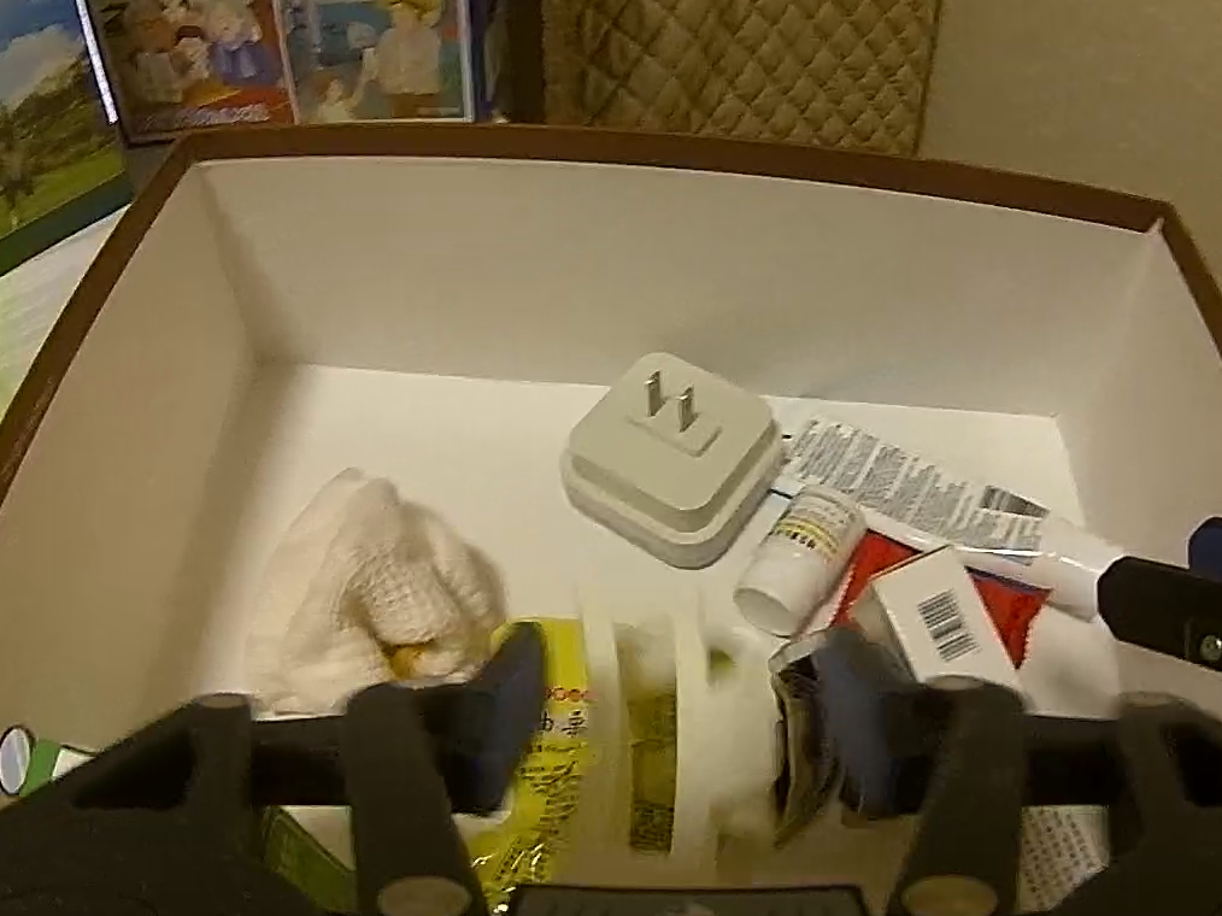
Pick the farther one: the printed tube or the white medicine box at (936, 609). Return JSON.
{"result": "printed tube"}

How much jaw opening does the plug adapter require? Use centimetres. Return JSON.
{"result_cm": 7}

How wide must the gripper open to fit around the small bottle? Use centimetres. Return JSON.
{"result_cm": 3}

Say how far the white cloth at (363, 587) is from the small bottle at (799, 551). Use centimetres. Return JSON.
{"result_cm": 14}

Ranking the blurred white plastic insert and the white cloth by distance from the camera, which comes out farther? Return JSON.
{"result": "blurred white plastic insert"}

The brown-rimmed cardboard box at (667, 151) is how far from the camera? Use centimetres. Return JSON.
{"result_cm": 27}

